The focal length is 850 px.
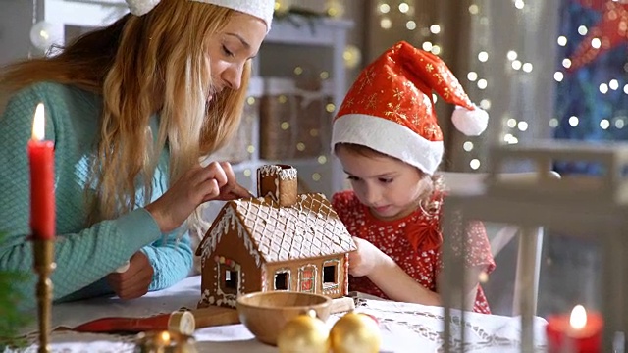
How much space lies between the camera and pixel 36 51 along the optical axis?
2.24 metres

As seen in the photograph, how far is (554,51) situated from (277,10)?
100 centimetres

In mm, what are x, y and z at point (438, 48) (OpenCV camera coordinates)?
(476, -491, 3256)

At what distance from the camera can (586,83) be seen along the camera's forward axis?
2.99m

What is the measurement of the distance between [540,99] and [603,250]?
7.86 ft

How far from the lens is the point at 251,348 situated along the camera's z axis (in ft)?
3.70

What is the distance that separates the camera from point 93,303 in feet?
4.75

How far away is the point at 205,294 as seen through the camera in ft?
4.54

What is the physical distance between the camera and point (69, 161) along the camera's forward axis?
1515mm

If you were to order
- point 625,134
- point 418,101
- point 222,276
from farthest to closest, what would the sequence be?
point 625,134 → point 418,101 → point 222,276

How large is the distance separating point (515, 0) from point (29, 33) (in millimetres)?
1702

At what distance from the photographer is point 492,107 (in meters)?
3.09

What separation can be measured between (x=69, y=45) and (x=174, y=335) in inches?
38.9

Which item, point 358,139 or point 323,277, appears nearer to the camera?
point 323,277

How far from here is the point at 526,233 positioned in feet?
2.58

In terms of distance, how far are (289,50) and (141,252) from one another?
201 cm

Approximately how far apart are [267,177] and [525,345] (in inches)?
26.7

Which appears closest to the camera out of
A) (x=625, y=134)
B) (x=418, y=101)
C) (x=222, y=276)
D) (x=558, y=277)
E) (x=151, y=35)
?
(x=558, y=277)

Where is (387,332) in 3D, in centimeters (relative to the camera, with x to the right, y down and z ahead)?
(11, 23, 123)

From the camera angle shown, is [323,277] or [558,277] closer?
[558,277]

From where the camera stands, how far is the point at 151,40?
1595 millimetres

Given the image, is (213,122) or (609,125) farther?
(609,125)

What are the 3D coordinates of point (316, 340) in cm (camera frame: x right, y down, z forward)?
(0, 19, 100)
